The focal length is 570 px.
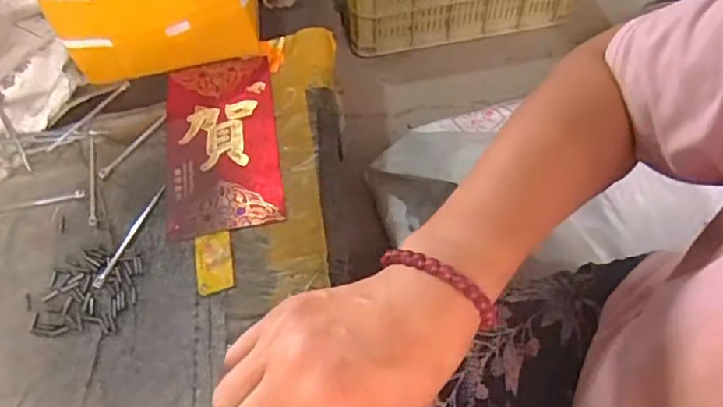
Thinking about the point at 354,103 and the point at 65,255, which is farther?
the point at 354,103

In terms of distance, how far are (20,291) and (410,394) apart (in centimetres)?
29.5

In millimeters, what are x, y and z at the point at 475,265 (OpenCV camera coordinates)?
(58, 32, 289)

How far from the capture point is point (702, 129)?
302 millimetres

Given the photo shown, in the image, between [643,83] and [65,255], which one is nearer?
[643,83]

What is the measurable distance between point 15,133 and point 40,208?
7.8 cm

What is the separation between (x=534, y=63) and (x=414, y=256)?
110.6 centimetres

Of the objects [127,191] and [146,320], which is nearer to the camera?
[146,320]

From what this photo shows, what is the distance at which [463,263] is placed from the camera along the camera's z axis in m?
0.289

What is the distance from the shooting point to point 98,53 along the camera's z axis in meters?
0.462

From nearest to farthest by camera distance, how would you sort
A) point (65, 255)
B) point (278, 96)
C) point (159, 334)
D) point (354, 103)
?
point (159, 334) → point (65, 255) → point (278, 96) → point (354, 103)

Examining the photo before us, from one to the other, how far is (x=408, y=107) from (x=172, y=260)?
880 mm

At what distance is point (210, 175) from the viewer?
429 millimetres

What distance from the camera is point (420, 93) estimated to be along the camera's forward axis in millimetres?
1226

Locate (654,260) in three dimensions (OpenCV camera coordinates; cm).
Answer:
(24.8, 4.8, 48.1)

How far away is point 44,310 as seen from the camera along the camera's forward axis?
1.269 ft

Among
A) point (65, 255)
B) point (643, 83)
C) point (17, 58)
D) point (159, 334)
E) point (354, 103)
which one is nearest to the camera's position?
point (643, 83)

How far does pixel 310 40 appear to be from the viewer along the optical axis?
1.621 feet

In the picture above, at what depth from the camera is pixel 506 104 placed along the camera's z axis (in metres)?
1.046

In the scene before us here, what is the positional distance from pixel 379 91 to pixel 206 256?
0.898 meters

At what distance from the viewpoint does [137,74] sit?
490 millimetres

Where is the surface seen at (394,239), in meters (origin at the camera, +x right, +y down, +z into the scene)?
(0.055, 0.060, 0.942)

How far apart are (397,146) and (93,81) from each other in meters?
0.623
